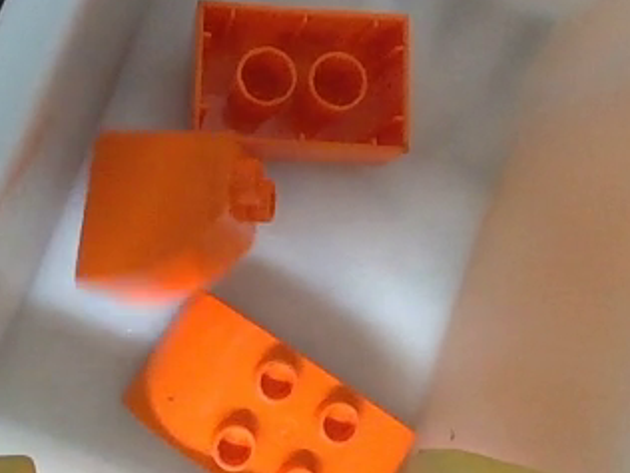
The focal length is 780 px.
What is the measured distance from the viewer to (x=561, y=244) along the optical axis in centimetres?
16.4

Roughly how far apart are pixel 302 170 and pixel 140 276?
0.059 meters

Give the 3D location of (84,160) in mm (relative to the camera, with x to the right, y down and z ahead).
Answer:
(-54, -18, 179)

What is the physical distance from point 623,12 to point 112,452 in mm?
150

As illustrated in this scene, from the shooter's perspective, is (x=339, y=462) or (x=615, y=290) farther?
(x=339, y=462)

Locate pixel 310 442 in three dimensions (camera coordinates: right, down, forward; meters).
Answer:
(-0.002, 0.044, 0.171)

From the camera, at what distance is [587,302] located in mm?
148

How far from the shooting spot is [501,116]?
20.6 centimetres

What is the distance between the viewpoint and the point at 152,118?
0.184 meters

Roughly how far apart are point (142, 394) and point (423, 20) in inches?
4.57

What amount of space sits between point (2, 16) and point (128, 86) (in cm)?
7.7

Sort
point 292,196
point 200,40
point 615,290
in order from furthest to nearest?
point 292,196 → point 200,40 → point 615,290

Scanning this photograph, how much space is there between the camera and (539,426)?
14.6cm

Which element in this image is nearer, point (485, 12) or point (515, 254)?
point (515, 254)

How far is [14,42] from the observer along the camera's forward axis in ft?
0.347

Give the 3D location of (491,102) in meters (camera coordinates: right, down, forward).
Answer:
(0.045, -0.035, 0.206)

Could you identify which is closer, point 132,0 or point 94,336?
point 132,0

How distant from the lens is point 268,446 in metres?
0.169

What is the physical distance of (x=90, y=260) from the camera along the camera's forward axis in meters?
0.149

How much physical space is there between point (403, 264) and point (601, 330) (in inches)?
2.54

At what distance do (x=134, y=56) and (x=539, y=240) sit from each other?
4.00 inches

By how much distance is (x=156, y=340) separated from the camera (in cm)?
18.3

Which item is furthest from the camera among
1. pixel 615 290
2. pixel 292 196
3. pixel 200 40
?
pixel 292 196
